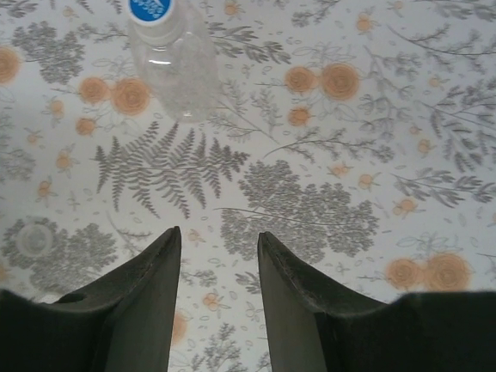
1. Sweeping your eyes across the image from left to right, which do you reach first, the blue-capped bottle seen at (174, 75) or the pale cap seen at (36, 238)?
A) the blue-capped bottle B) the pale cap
B
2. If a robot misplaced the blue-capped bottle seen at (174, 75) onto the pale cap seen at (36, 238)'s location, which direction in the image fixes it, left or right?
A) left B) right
B
